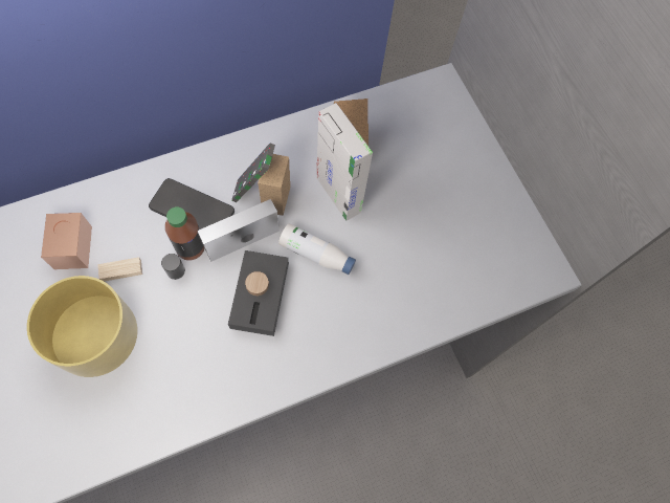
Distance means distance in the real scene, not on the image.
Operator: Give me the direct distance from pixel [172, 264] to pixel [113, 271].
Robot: approx. 109 millimeters
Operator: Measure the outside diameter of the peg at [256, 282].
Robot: approx. 38 millimeters
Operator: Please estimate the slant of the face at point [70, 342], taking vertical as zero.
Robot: approx. 90°
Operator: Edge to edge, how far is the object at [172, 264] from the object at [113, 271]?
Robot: approx. 41 millimeters
